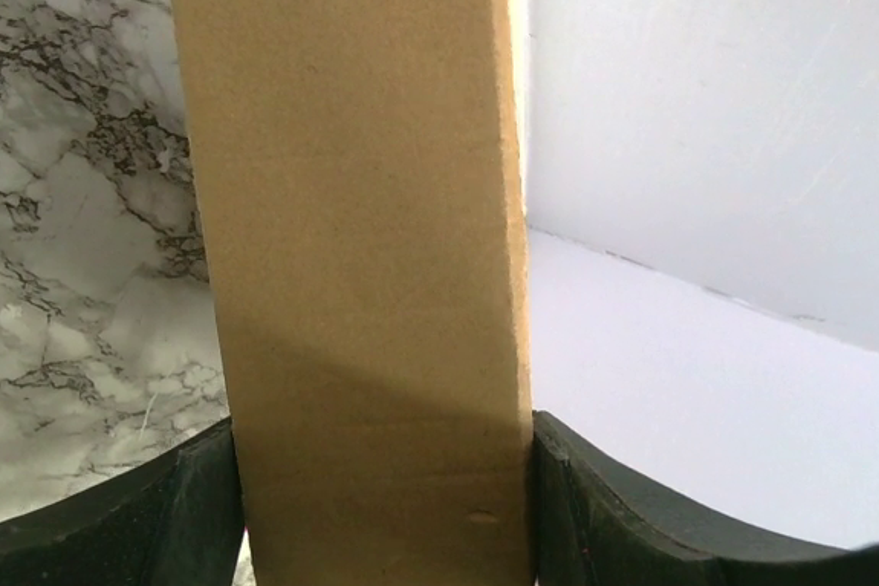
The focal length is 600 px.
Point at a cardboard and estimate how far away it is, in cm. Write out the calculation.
Position in the image: (350, 98)
Opposite edges: (223, 348), (525, 327)
Span in the image = √((525 - 223)² + (348 - 327)²) = 303 px
True span ≈ 5.8 cm
Distance = focal length × true span / span in the image = 600 × 5.8 / 303 = 11.5 cm
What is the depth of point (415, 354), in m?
0.114
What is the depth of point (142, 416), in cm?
28.2
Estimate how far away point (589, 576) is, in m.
0.089
